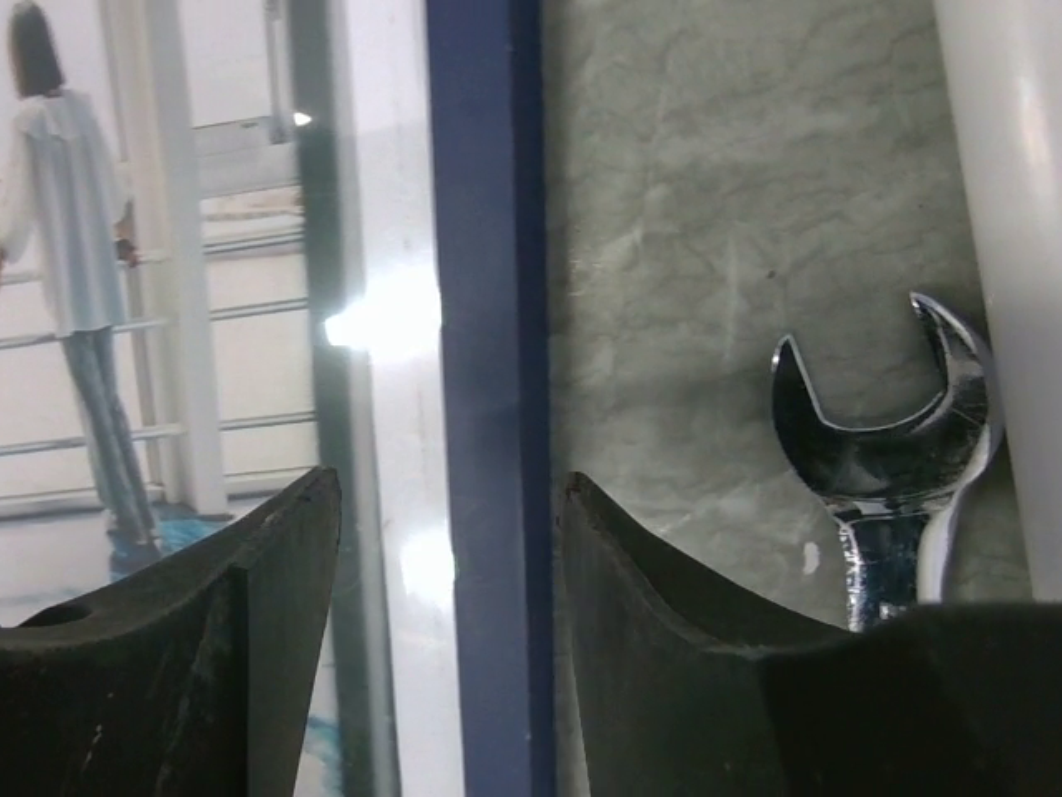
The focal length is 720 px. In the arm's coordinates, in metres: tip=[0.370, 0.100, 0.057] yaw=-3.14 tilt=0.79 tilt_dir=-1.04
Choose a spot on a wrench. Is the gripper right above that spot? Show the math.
Wrench: pixel (888, 474)
Where the gripper would land: (516, 444)
Gap right in the image ≈ 0.082 m
Gap up in the image ≈ 0.003 m
Image right, in the arm's axes = (cos(yaw), sin(yaw)) = (cos(-3.14), sin(-3.14)) = (-1.000, -0.002)
Image up, in the arm's axes = (-sin(yaw), cos(yaw)) = (0.002, -1.000)
Move = gap right × image right + gap up × image up = 0.082 × (-1.000, -0.002) + 0.003 × (0.002, -1.000) = (-0.082, -0.003) m
New position = tip + move = (0.370, 0.100) + (-0.082, -0.003) = (0.288, 0.097) m
Length of the move = √((-0.082)² + (-0.003)²) = 0.082 m
Lined up (within 0.02 m)? 0.082 ≥ 0.02, so no
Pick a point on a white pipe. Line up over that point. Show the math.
White pipe: pixel (1044, 57)
Where the gripper would land: (516, 444)
Gap right in the image ≈ 0.094 m
Gap up in the image ≈ 0.078 m
Image right, in the arm's axes = (cos(yaw), sin(yaw)) = (cos(-3.14), sin(-3.14)) = (-1.000, -0.002)
Image up, in the arm's axes = (-sin(yaw), cos(yaw)) = (0.002, -1.000)
Move = gap right × image right + gap up × image up = 0.094 × (-1.000, -0.002) + 0.078 × (0.002, -1.000) = (-0.094, -0.078) m
New position = tip + move = (0.370, 0.100) + (-0.094, -0.078) = (0.276, 0.022) m
Length of the move = √((-0.094)² + (-0.078)²) = 0.122 m
Already lined up (within 0.02 m)? 0.122 ≥ 0.02, so no
